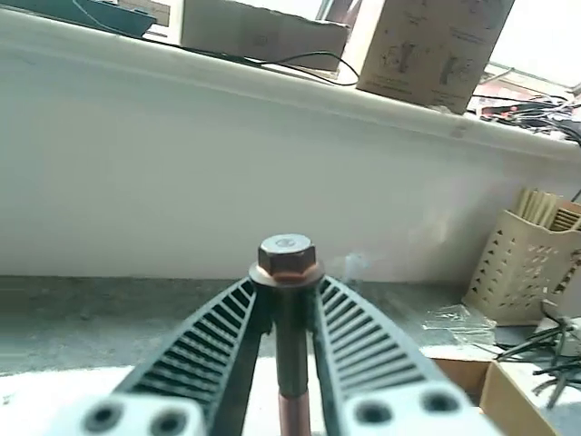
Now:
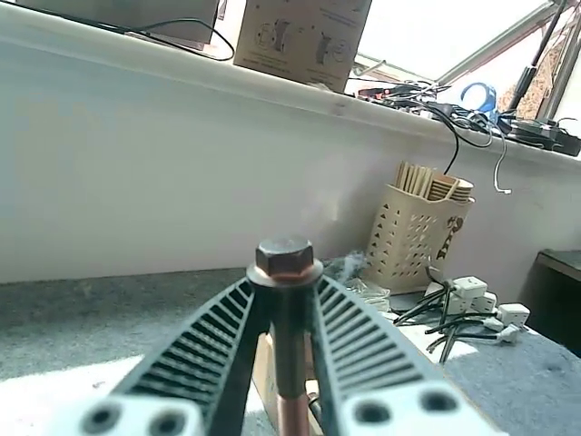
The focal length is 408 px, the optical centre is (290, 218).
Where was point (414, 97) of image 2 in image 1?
[545, 116]
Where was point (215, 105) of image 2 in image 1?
[336, 128]
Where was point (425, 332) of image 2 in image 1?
[533, 373]
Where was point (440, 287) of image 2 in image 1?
[555, 324]
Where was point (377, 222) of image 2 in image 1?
[488, 248]
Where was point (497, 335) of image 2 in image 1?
out of view
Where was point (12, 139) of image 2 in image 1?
[166, 156]
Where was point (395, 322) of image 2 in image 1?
[499, 356]
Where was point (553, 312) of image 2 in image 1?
out of view
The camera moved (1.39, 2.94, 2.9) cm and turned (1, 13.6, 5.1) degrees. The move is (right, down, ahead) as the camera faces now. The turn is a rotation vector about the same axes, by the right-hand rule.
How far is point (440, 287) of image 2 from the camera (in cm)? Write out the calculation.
In image 1: (555, 324)
Lens distortion: small
Corrected for the turn = (555, 324) rotated by (-1, -13.6, -5.1) degrees = (442, 302)
Shift in y = 302 − 287 = 15 px
Pixels from centre = 302 − 218 = 84 px
Depth = (focal length × move down − pixels from centre × move ahead) ÷ shift = (408 × 2.94 − 84 × 2.9) ÷ 15 = (1199.52 − 243.6) ÷ 15 = 955.92 ÷ 15 = 63.7 cm
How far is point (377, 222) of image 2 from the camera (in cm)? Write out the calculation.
In image 1: (488, 248)
Lens distortion: small
Corrected for the turn = (488, 248) rotated by (-1, -13.6, -5.1) degrees = (381, 240)
Shift in y = 240 − 222 = 18 px
Pixels from centre = 240 − 218 = 22 px
Depth = (focal length × move down − pixels from centre × move ahead) ÷ shift = (408 × 2.94 − 22 × 2.9) ÷ 18 = (1199.52 − 63.8) ÷ 18 = 1135.72 ÷ 18 = 63.1 cm
